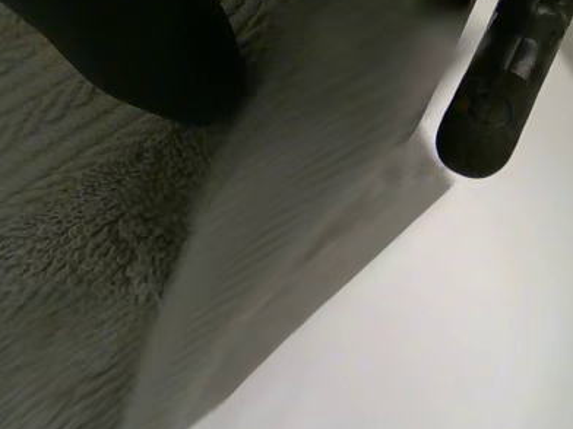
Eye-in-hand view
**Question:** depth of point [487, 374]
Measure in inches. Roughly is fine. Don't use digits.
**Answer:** Eleven inches

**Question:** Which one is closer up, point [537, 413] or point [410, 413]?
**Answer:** Point [410, 413]

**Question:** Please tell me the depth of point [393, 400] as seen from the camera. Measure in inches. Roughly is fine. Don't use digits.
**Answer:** Nine inches

